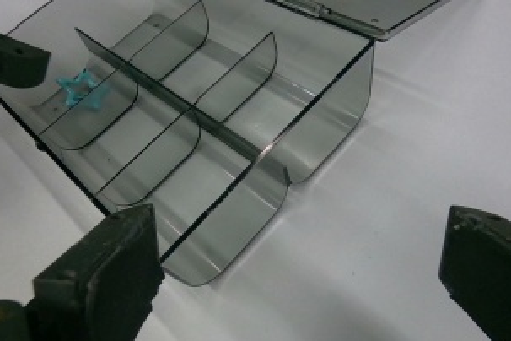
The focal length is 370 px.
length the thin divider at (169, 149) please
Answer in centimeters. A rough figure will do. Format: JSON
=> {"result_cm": 6}
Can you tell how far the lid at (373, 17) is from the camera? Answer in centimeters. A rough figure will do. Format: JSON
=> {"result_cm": 16}
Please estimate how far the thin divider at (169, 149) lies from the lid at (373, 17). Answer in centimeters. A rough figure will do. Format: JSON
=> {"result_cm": 11}
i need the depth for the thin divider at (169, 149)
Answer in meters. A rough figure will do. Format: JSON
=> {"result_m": 0.18}
